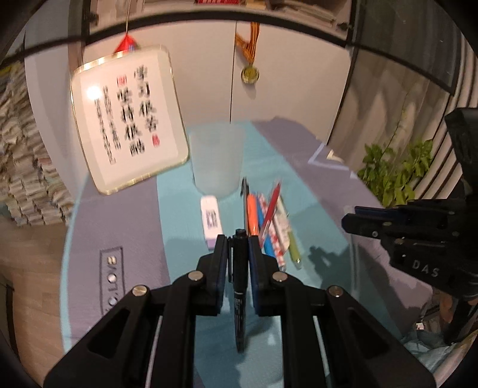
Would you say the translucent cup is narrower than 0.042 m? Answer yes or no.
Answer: No
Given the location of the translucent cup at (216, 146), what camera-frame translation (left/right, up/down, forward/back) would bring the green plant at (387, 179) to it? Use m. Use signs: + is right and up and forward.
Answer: [-0.566, +0.003, -0.294]
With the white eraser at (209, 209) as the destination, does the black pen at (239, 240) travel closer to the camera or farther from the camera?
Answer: farther
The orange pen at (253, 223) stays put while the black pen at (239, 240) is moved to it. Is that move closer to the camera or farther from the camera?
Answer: farther
